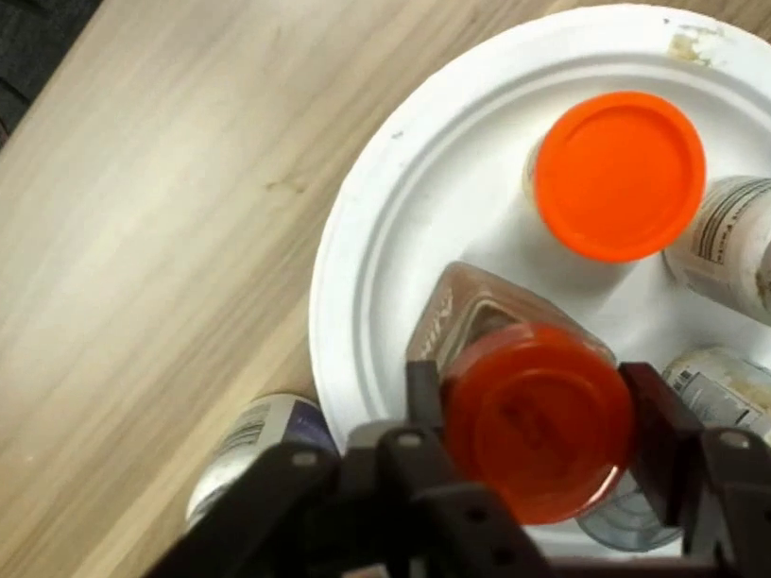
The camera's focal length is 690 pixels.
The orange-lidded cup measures 5.1 centimetres across.
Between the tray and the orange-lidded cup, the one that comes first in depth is the orange-lidded cup.
